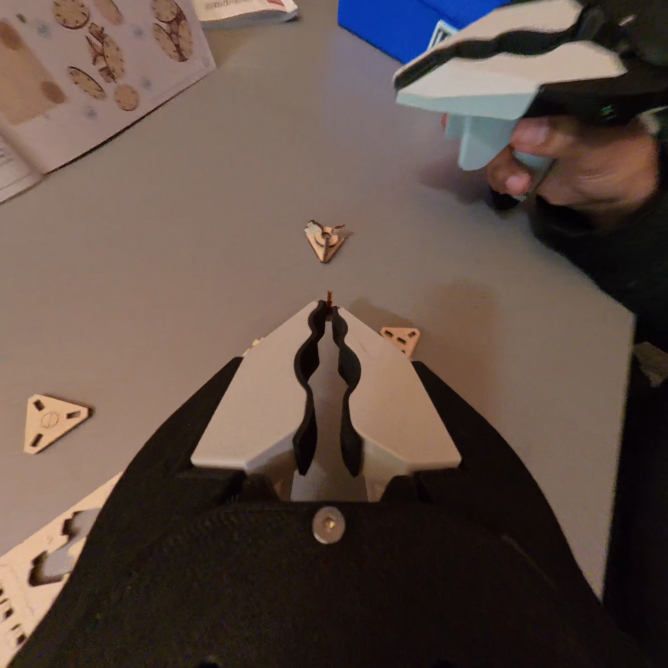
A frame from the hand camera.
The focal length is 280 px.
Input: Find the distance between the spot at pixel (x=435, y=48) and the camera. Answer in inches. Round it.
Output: 6 in
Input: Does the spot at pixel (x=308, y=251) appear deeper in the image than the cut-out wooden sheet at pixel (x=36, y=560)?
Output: yes
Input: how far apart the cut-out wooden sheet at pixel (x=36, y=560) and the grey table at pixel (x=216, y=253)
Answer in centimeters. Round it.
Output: 18 cm
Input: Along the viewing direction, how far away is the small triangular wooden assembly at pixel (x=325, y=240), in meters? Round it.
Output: 0.20 m
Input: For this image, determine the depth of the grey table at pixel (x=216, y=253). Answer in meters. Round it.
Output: 0.20 m
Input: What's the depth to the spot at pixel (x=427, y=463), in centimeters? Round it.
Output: 6 cm
